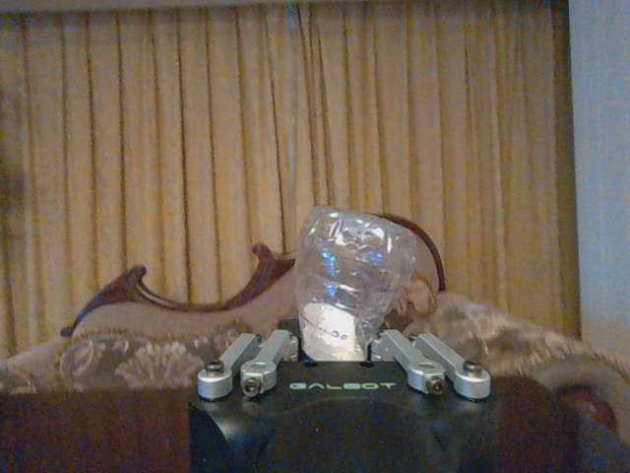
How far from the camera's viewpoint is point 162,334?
1546 mm

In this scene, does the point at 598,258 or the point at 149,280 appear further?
the point at 149,280

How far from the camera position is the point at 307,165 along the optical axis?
221.3cm

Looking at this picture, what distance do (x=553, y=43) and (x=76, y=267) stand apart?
3.091m

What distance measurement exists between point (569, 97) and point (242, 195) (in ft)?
6.517

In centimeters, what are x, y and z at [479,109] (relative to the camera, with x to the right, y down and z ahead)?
(99.6, -75.9, 224.9)

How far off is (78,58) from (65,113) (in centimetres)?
32.7

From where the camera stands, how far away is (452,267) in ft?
7.448

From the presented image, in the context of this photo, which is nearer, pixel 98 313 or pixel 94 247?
pixel 98 313

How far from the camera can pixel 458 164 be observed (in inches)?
88.53

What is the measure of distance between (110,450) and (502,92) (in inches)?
99.73

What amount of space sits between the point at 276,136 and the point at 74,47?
1277 millimetres

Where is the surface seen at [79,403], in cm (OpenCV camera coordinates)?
(-28.5, 20.3, 47.1)

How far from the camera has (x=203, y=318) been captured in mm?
1649

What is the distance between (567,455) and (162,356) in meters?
1.368

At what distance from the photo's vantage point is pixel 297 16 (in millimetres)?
2235

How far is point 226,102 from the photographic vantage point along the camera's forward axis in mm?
2211

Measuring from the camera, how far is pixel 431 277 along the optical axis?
1673 millimetres

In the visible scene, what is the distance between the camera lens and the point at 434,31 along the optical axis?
224.1 cm

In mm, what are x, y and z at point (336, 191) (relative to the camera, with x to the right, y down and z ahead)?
(150, -275, 2240)
